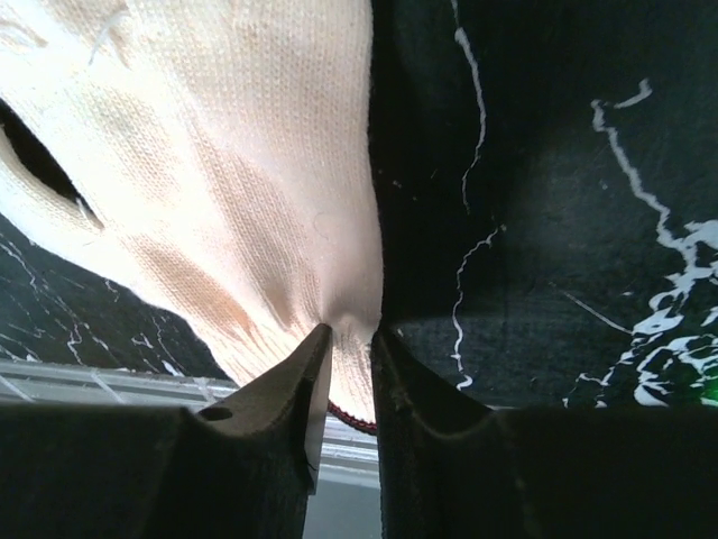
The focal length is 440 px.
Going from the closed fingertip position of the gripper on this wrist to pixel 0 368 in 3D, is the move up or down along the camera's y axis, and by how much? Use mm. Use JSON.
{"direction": "down", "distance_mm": 40}

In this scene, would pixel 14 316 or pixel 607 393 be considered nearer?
pixel 607 393

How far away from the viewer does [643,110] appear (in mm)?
88

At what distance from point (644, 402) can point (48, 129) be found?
0.208 metres

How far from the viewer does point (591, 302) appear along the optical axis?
12.6 cm

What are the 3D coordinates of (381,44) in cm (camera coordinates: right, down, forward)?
(0.5, -4.8, 9.1)

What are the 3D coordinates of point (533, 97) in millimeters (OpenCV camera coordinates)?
(36, -37, 91)

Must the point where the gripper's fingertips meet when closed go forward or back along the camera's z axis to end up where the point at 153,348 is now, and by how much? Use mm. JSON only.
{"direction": "forward", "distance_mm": 58}

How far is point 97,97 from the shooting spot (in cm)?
11.3

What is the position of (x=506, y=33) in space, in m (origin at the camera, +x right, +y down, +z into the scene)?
(0.028, -0.047, 0.084)

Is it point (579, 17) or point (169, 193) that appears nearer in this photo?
point (579, 17)

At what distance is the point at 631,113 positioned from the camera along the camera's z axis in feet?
0.293

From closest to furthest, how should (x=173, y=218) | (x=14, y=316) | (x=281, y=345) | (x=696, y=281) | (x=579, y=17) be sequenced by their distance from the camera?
(x=579, y=17) < (x=696, y=281) < (x=173, y=218) < (x=281, y=345) < (x=14, y=316)

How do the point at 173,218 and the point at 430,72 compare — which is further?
the point at 173,218

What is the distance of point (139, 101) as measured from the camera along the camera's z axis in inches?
4.36

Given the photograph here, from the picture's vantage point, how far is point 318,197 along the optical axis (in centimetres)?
11.5

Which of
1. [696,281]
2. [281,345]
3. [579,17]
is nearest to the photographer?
[579,17]

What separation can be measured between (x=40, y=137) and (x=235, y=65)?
7.2cm

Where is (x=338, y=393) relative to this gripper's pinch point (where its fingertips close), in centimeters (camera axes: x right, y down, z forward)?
(-0.6, 2.8, 2.7)

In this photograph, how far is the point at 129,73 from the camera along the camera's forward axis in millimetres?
105

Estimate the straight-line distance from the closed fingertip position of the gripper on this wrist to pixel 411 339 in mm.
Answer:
23

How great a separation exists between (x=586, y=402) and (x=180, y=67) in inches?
6.55

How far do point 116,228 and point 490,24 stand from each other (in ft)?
0.413

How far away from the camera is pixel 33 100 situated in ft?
0.388

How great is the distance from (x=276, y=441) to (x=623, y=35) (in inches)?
3.59

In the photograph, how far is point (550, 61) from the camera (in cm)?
8.6

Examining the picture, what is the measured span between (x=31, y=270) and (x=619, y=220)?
217 millimetres
